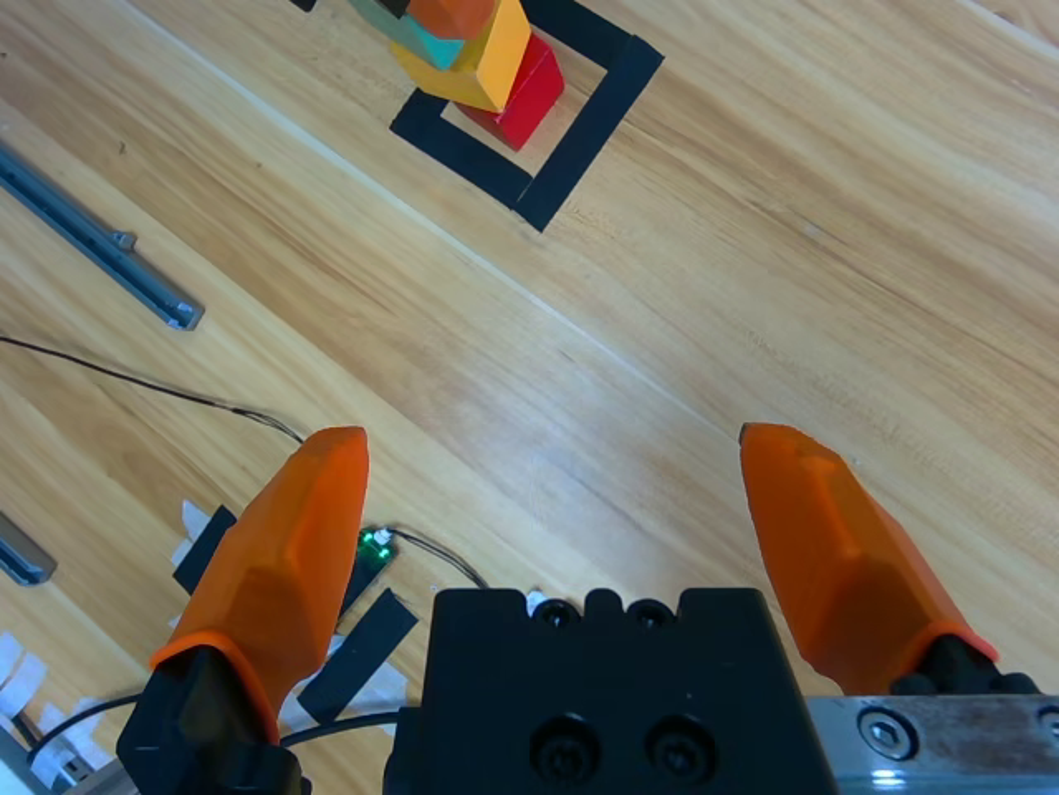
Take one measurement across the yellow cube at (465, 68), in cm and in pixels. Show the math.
True span ~ 4.9 cm
Endpoints: (421, 87), (526, 44)
Apparent span = sqrt((526 - 421)**2 + (87 - 44)**2) = 113 px
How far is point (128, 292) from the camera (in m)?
0.380
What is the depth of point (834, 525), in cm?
10.6
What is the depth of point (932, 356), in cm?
29.3
